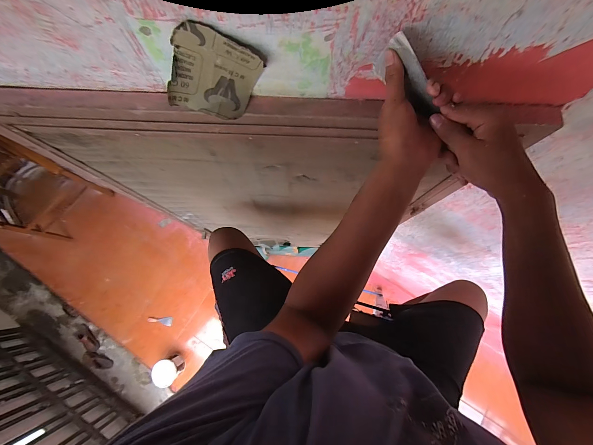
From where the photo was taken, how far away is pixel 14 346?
186.0 cm

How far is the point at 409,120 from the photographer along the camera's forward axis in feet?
1.02

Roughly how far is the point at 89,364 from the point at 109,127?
2.49m

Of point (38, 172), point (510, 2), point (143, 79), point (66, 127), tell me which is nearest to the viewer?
point (510, 2)

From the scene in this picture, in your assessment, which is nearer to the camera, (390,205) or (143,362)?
(390,205)

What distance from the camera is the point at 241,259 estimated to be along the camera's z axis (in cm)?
66.0

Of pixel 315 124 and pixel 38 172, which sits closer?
pixel 315 124

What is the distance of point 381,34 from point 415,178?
6.66 inches

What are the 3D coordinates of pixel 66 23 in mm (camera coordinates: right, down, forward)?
(-271, -235, 308)

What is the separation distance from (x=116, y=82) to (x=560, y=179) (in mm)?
797

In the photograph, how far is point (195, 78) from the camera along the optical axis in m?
0.37

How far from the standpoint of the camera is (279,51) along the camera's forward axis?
32.9 cm

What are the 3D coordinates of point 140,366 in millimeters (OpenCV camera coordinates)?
(-1216, 1116, 2043)

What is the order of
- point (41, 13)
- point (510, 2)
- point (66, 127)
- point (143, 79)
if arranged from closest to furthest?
point (510, 2) → point (41, 13) → point (143, 79) → point (66, 127)

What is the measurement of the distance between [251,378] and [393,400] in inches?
4.96

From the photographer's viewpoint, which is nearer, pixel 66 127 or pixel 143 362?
pixel 66 127

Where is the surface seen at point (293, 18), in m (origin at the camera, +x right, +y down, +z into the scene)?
(-0.003, -0.224, 0.287)

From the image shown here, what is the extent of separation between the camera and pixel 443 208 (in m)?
0.81

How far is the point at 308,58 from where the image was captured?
335mm

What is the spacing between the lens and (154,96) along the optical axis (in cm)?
41.2

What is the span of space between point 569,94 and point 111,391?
9.462ft

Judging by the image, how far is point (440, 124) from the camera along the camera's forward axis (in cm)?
30.9

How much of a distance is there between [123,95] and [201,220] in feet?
2.53
